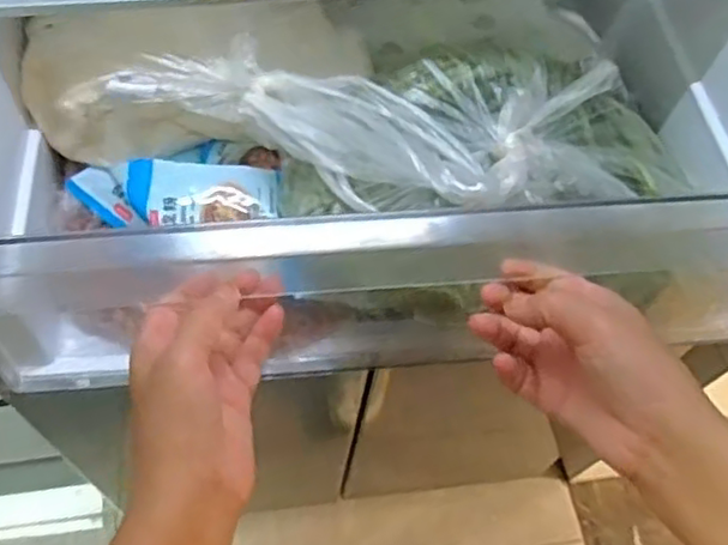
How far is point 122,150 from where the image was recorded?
1.765ft

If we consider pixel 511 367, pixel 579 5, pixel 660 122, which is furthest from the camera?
pixel 579 5

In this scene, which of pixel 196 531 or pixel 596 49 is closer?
pixel 196 531

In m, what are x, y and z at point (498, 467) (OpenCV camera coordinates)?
(0.230, 0.333, 1.392)

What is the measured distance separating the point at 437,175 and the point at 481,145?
0.113m

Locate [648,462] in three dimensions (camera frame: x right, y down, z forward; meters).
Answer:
(0.131, 0.086, 0.375)

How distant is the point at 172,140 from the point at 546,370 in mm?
312

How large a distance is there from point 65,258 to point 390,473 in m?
1.025

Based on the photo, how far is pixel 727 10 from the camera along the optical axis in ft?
1.852

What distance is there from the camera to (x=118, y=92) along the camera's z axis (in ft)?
1.620

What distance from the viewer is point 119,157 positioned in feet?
1.782

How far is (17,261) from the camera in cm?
48.0

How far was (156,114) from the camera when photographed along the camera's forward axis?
526 mm

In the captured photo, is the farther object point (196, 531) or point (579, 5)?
point (579, 5)

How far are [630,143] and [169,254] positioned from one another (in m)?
0.373

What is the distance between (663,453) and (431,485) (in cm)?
108.0

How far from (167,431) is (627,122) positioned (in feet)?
1.461

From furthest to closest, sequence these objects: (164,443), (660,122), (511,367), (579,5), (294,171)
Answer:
(579,5), (660,122), (294,171), (511,367), (164,443)

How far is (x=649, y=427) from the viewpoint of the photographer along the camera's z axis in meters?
0.371

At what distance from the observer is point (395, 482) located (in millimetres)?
1418

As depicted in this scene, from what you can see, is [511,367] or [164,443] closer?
[164,443]

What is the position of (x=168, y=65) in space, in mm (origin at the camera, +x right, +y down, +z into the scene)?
(-137, -145, 497)

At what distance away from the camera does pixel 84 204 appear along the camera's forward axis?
21.72 inches
